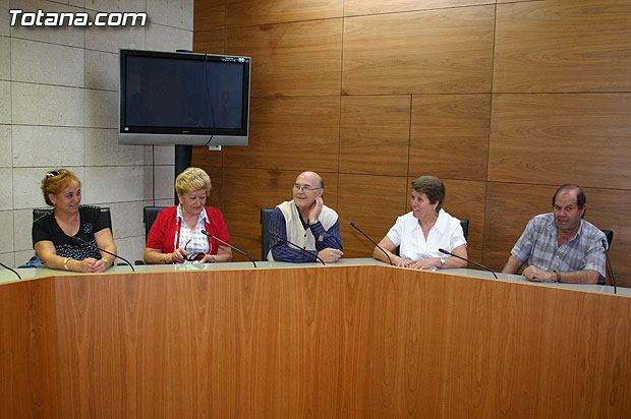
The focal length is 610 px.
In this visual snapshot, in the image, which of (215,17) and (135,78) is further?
(215,17)

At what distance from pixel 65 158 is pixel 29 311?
2.65 metres

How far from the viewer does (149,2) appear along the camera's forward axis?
5.04 m

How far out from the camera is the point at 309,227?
3.40m

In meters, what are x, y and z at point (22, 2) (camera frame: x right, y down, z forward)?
(-2.03, -1.44, 4.24)

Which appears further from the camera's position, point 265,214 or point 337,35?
point 337,35

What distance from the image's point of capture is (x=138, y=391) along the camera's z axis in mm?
2434

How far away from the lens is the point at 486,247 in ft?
13.6

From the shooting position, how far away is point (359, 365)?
2750mm

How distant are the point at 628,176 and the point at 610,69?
0.65 metres

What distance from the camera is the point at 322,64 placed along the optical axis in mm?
4762

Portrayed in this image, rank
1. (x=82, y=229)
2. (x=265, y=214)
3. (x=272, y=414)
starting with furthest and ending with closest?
(x=265, y=214)
(x=82, y=229)
(x=272, y=414)

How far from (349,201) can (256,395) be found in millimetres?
2331

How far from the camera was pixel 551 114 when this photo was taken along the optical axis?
3850mm

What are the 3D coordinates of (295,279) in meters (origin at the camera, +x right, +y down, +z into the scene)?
(-0.09, 0.30, 2.64)

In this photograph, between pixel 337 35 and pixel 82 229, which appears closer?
pixel 82 229

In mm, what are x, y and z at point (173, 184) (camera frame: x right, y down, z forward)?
(-1264, -222, 5430)

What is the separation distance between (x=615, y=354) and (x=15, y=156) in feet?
12.9

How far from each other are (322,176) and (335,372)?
7.67 feet

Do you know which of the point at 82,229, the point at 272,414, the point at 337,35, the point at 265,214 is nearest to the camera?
the point at 272,414

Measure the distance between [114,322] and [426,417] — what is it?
1.37 m

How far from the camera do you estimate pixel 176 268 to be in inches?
99.7

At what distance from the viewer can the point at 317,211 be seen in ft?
11.1
